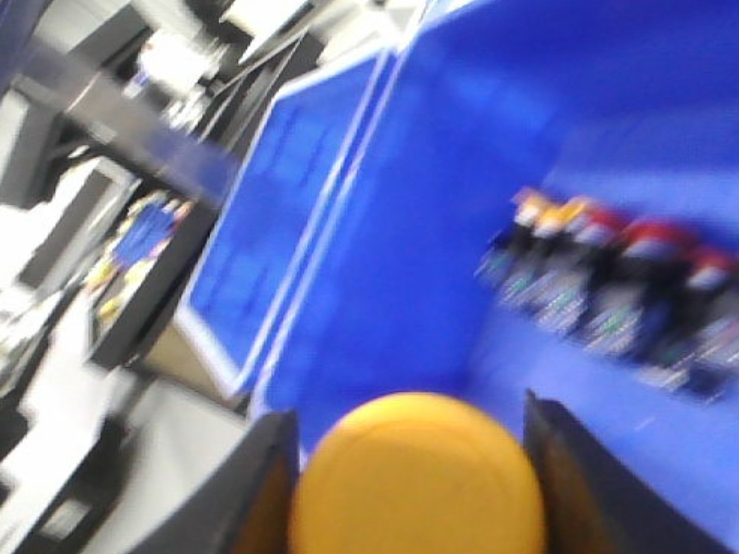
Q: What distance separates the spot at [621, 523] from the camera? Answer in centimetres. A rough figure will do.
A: 8 centimetres
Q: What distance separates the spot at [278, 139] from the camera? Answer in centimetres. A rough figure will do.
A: 101 centimetres
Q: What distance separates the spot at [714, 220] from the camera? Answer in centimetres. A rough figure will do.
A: 43 centimetres
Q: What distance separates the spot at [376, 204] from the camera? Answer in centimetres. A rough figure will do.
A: 57 centimetres
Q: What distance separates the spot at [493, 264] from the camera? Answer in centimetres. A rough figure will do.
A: 58 centimetres
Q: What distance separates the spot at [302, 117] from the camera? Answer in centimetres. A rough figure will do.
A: 101 centimetres
